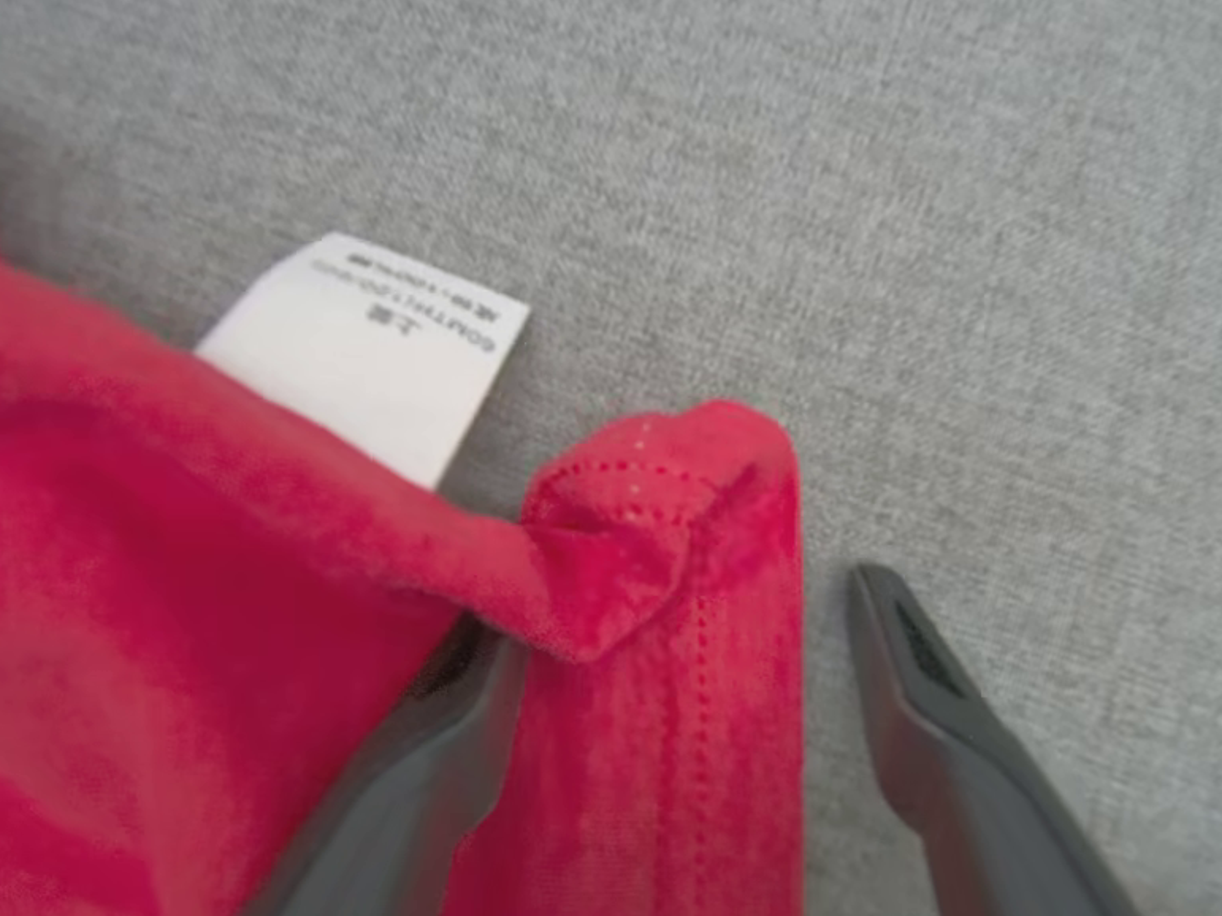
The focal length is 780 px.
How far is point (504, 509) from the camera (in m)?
0.099
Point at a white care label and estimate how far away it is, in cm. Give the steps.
Pixel: (404, 358)
Opposite edges: (257, 281), (483, 400)
Apparent size = sqrt((483 - 257)^2 + (400 - 281)^2) = 255 px
True size ≈ 3.2 cm
Distance = focal length * true size / apparent size = 780 * 3.2 / 255 = 9.8 cm
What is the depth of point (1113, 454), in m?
0.102
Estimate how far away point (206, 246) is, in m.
0.103
